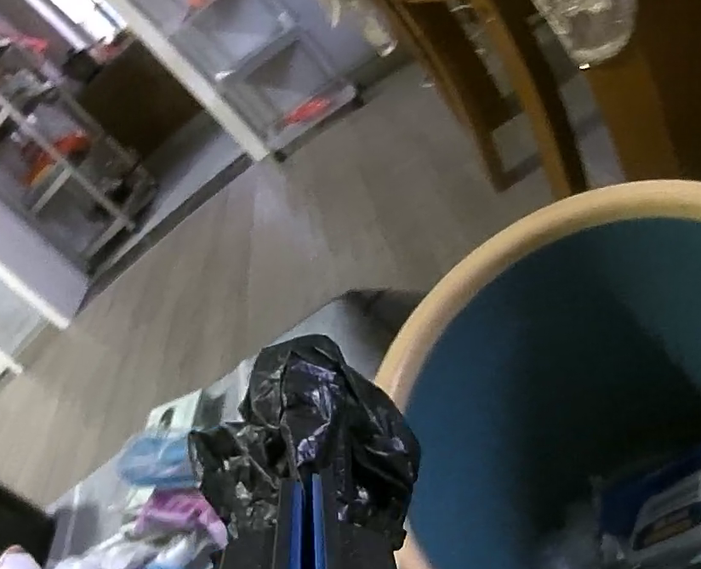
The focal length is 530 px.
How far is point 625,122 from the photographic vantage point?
13.23 inches

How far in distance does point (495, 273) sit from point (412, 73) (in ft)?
4.463

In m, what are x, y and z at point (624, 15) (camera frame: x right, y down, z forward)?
(0.156, -0.158, 0.240)

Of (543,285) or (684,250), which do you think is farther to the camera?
(543,285)

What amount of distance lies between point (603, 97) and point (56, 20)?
13.430 feet

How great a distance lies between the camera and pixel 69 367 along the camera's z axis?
162.3cm

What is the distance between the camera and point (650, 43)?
24.9 centimetres

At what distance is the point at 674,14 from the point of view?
235 millimetres

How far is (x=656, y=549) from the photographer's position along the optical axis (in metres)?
0.291

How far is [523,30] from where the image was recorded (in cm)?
38.9

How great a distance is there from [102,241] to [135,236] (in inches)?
8.57

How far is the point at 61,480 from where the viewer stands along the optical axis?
1082 mm

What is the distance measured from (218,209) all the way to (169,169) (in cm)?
138.2

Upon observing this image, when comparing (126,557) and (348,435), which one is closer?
(348,435)

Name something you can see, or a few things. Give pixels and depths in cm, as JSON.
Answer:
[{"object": "crumpled black plastic bag", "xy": [308, 423], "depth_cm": 12.2}, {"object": "wipes pack", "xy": [691, 508], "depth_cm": 28.0}]

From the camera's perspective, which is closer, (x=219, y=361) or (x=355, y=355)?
(x=355, y=355)

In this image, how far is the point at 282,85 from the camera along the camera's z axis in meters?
1.648

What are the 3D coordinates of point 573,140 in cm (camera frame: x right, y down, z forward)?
(21.4, -14.3, 46.1)
